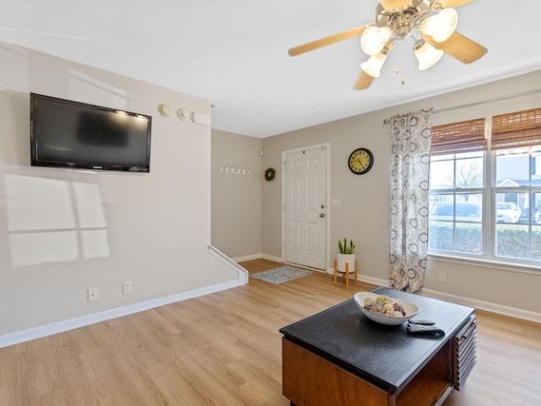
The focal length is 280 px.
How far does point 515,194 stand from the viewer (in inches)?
116

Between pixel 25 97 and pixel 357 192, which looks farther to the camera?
pixel 357 192

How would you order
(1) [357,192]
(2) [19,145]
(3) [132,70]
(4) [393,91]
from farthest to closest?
(1) [357,192], (4) [393,91], (3) [132,70], (2) [19,145]

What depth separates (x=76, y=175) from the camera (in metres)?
2.43

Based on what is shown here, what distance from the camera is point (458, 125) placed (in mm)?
3224

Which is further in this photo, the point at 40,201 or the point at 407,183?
the point at 407,183

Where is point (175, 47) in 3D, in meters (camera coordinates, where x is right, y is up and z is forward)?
(-0.79, 1.29, 2.25)

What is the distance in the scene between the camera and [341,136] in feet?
14.0

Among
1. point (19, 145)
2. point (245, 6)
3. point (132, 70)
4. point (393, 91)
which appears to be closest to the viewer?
point (245, 6)

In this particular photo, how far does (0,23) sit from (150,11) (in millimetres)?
1134

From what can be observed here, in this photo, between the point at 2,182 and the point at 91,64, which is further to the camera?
the point at 91,64

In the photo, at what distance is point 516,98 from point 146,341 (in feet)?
13.7

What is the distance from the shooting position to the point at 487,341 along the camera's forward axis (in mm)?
2404

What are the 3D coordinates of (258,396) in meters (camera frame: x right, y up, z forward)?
(-0.08, -1.17, 1.66)

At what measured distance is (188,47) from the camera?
2.25 meters

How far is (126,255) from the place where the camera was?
2.77m

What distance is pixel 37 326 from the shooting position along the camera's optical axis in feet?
7.37

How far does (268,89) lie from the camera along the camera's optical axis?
3.15 meters

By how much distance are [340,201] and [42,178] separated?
3644 mm

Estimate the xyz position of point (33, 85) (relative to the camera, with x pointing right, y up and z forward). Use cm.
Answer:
(-201, 100, 224)

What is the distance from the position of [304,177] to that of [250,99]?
1815mm

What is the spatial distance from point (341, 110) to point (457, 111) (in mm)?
1338

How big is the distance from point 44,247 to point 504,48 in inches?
166
